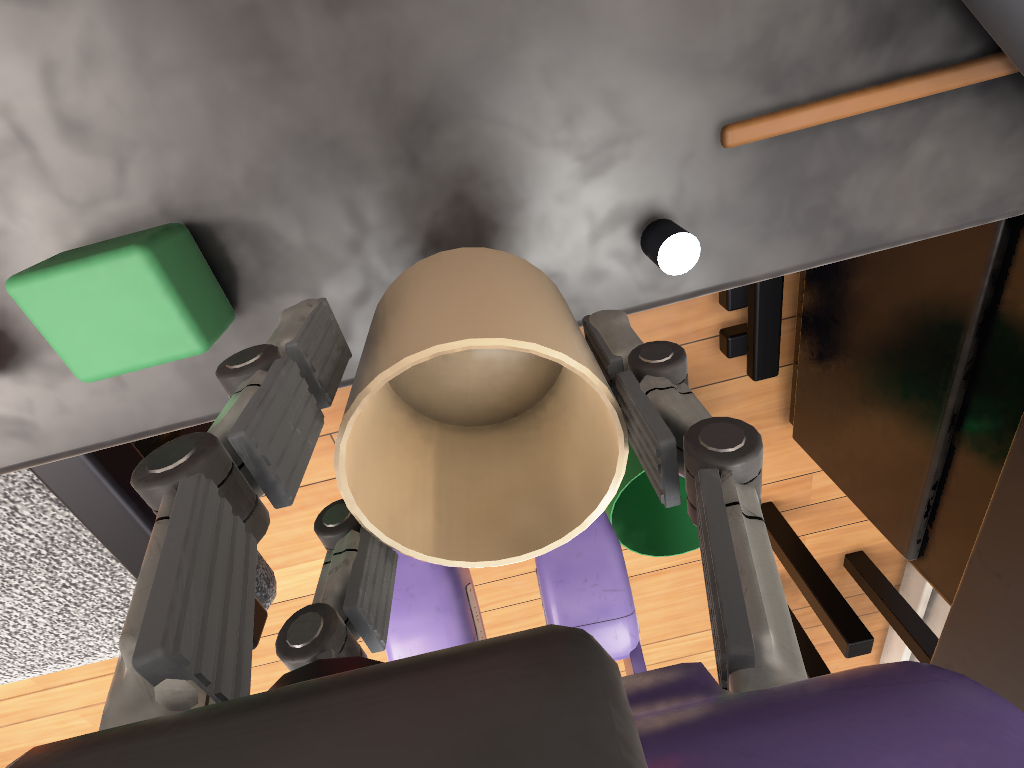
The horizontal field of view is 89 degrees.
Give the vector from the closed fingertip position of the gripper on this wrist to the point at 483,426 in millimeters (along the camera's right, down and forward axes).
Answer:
(-3, 12, 57)

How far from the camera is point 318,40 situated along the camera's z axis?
0.202 m

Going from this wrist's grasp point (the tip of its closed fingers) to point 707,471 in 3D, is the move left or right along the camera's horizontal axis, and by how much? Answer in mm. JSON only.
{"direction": "right", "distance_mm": 46}

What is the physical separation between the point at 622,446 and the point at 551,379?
0.235 ft

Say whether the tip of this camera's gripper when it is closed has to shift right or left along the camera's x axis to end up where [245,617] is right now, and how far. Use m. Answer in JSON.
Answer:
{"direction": "left", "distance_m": 0.032}

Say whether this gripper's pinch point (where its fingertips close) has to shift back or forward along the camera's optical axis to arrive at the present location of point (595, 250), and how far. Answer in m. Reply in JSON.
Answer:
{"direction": "forward", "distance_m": 0.103}

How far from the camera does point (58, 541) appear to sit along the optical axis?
0.578 m

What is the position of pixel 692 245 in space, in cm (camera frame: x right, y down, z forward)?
(8.2, -6.3, 23.5)

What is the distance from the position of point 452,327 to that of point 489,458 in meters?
0.083

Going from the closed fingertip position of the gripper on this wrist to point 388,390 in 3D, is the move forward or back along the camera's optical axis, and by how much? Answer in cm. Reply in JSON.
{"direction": "forward", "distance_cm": 3.9}

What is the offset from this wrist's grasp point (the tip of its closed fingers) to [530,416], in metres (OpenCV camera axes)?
(0.016, 0.008, 0.051)

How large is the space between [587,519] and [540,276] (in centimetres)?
7.9

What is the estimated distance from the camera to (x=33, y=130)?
8.16 inches

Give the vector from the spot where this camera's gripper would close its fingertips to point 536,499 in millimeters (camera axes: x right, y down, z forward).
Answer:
(17, 32, 15)

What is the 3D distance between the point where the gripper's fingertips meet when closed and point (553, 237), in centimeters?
12.7

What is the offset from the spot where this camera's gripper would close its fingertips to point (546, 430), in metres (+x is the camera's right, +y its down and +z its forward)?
(0.022, 0.012, 0.037)

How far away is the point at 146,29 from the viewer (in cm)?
19.4

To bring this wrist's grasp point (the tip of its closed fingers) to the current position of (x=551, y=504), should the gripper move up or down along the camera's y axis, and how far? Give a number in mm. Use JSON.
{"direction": "down", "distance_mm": 33}

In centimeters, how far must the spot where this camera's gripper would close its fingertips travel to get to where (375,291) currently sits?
12.8

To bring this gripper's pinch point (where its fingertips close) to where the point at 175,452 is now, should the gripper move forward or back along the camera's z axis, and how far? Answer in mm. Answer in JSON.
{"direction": "back", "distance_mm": 62}
